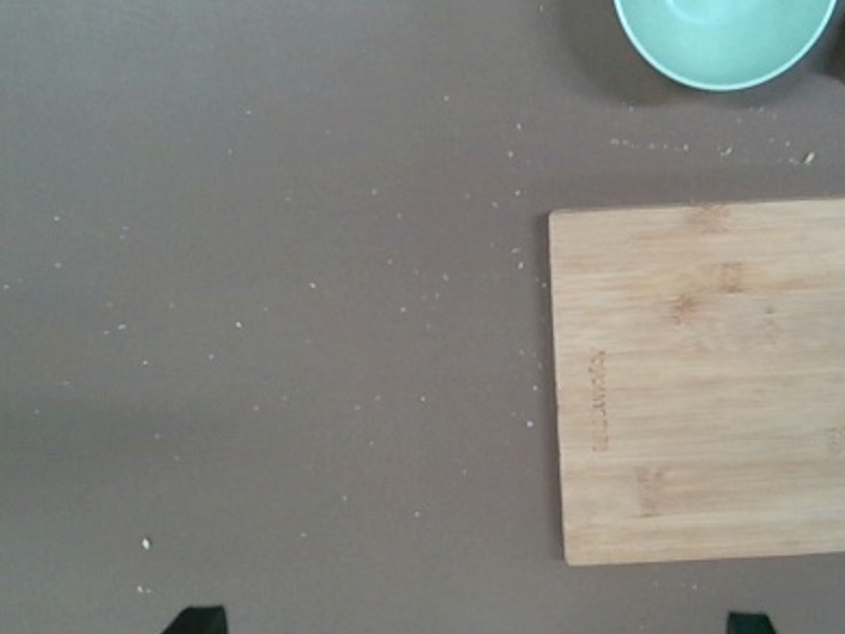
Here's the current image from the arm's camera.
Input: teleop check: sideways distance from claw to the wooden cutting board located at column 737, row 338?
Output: 5.3 inches right or so.
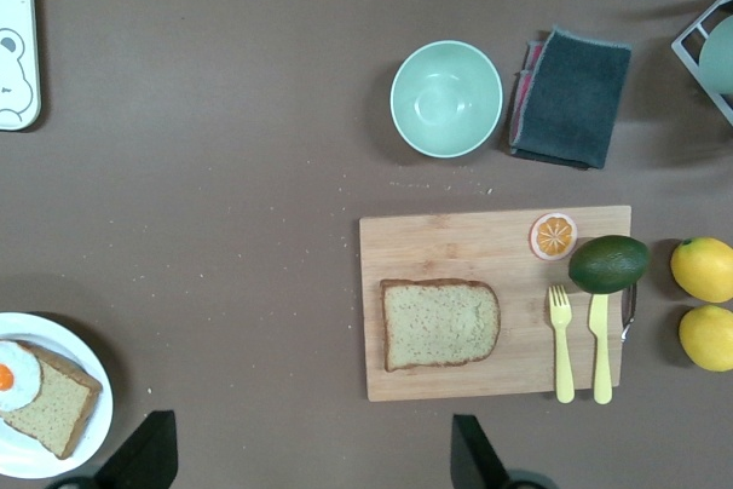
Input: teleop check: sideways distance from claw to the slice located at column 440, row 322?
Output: 4.9 inches right or so.
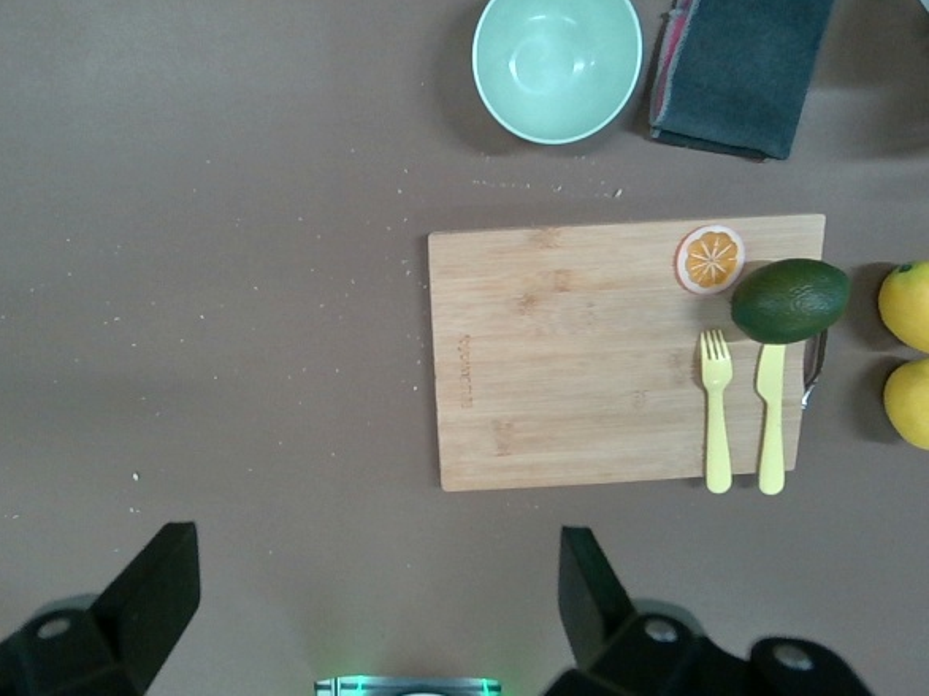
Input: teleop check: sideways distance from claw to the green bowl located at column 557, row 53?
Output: 4.5 inches right or so.
